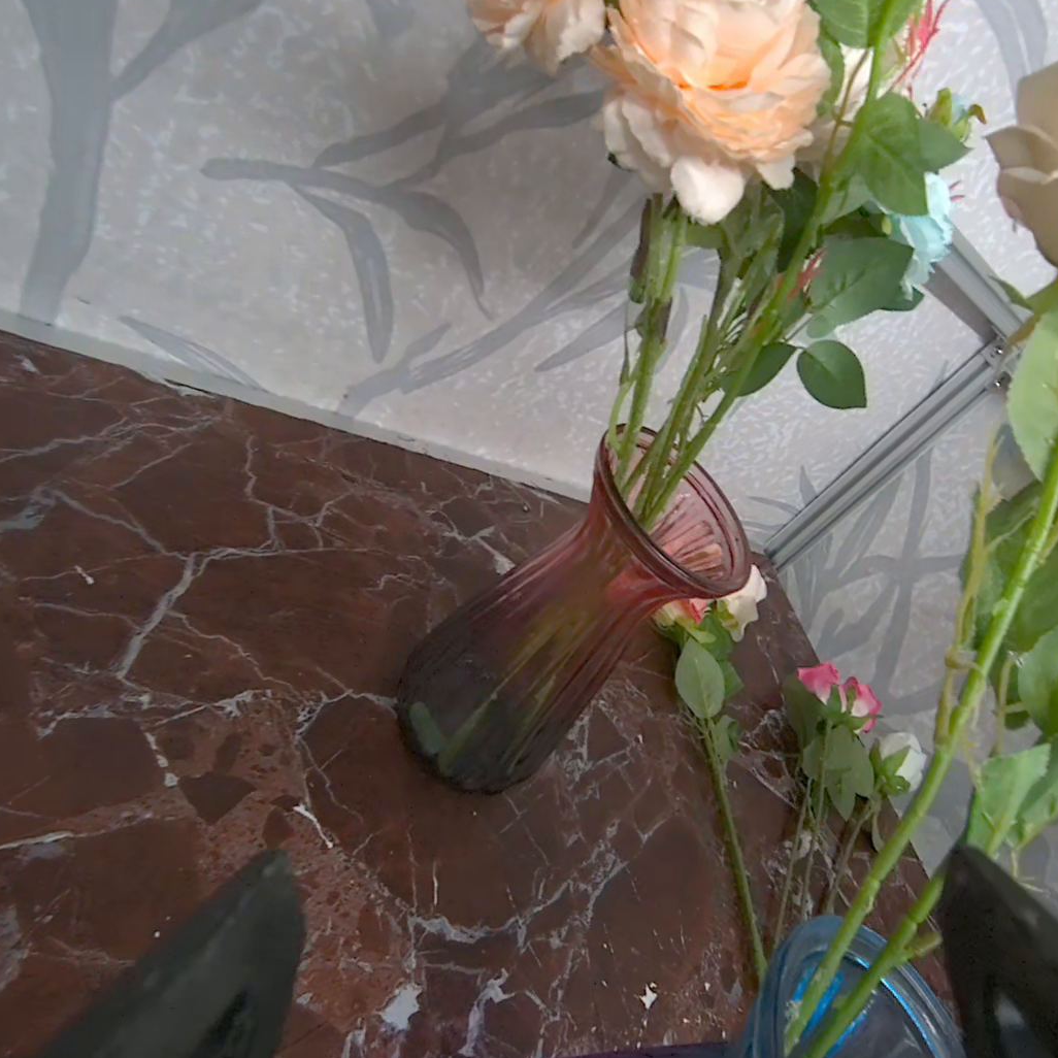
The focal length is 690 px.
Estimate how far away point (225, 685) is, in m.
0.371
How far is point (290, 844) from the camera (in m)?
0.344
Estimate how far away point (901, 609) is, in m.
0.848
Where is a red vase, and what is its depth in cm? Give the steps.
Position in the image: (508, 668)
Edges: (437, 774), (705, 474)
Apparent size = √((705 − 437)² + (774 − 474)²) = 402 px
Actual size ≈ 22.2 cm
Distance = focal length × actual size / apparent size = 690 × 22.2 / 402 = 38.1 cm
